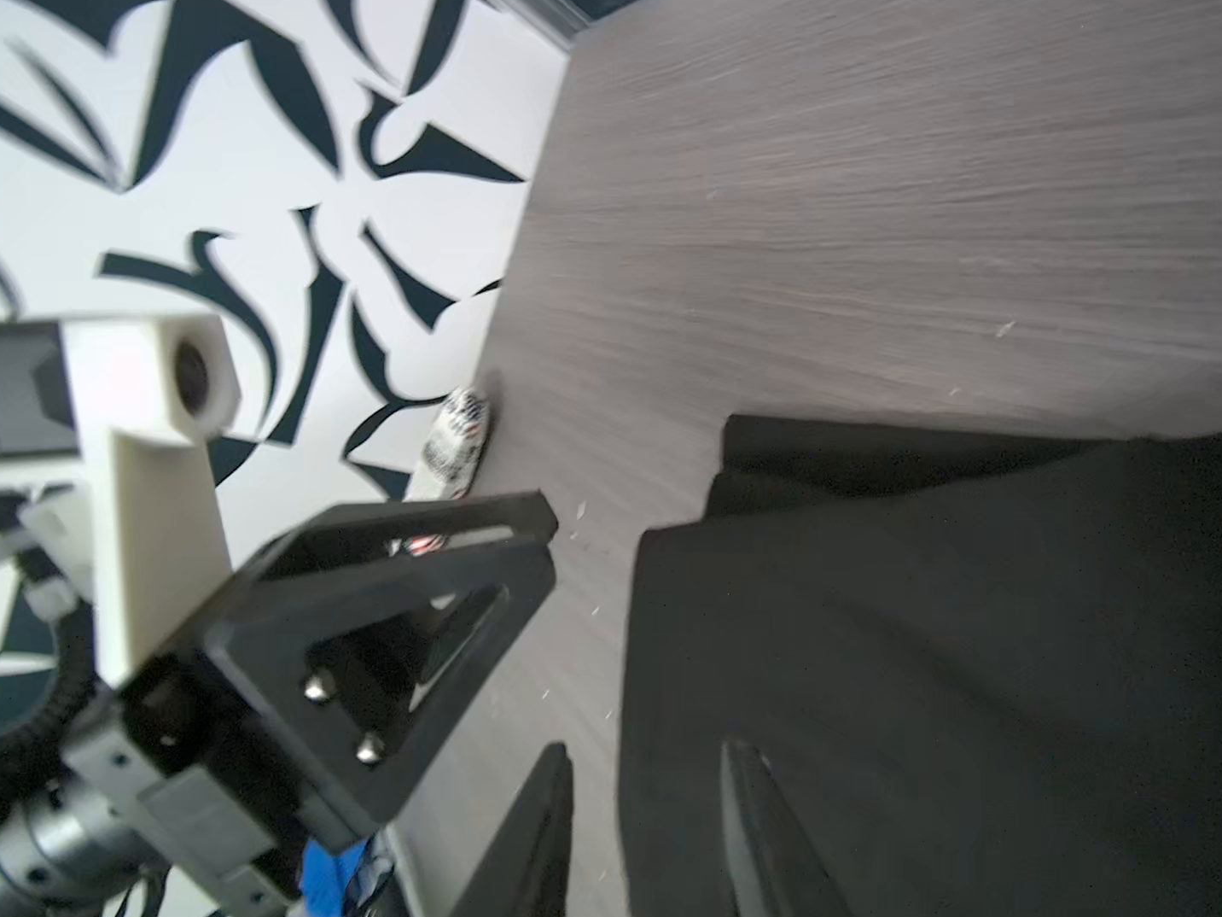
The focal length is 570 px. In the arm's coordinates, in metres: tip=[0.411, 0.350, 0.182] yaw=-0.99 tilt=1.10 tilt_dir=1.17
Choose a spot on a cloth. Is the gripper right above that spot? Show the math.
Cloth: at (962, 617)
Where the gripper would land: (968, 724)
Gap right in the image ≈ 0.004 m
Gap up in the image ≈ 0.030 m
Image right, in the arm's axes = (cos(yaw), sin(yaw)) = (cos(-0.99), sin(-0.99)) = (0.549, -0.836)
Image up, in the arm's axes = (-sin(yaw), cos(yaw)) = (0.836, 0.549)
Move = gap right · image right + gap up · image up = 0.004 · (0.549, -0.836) + 0.030 · (0.836, 0.549) = (0.027, 0.013) m
New position = tip + move = (0.411, 0.350) + (0.027, 0.013) = (0.438, 0.363) m
Length of the move = √(0.027² + 0.013²) = 0.030 m
Lined up (within 0.02 m)? 0.030 ≥ 0.02, so no
